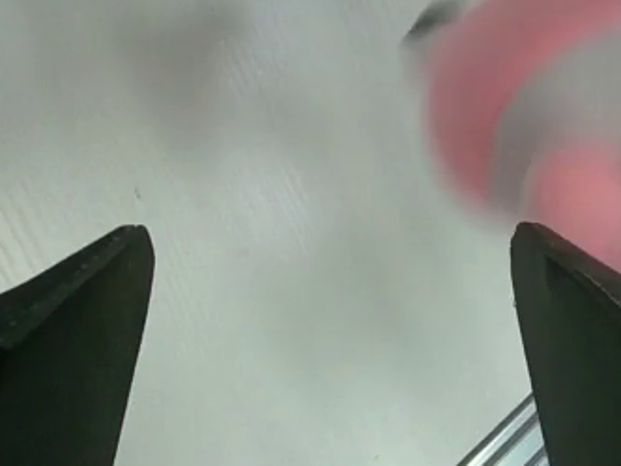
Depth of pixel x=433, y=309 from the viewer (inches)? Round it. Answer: Estimated at 18 inches.
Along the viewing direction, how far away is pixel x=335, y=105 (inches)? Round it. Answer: Estimated at 16 inches.
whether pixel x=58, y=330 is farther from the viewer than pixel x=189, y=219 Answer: no
